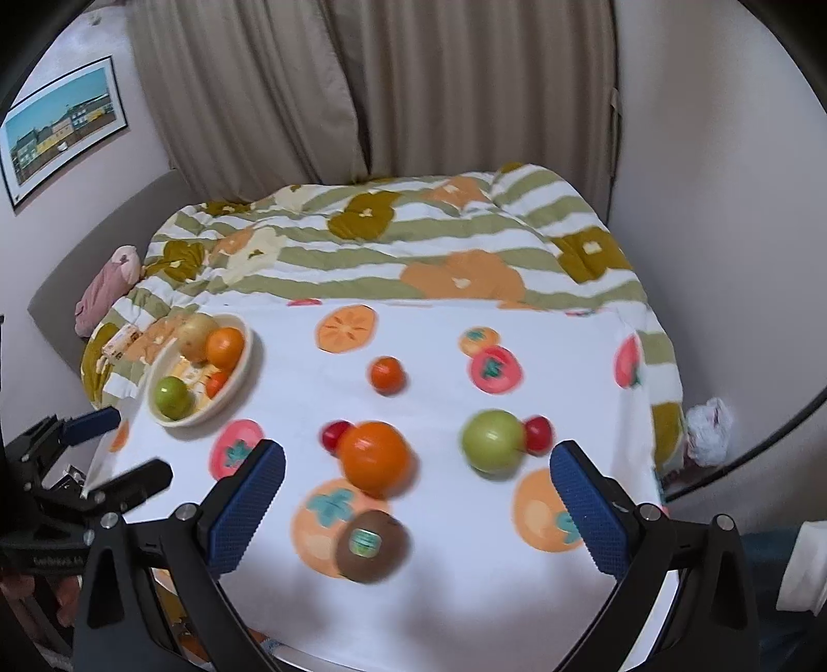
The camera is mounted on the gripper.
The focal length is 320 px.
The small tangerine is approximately 0.038 m in width.
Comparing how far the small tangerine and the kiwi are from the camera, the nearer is the kiwi.
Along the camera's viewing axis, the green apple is 0.237 m out.
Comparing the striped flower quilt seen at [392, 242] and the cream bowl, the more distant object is the striped flower quilt.
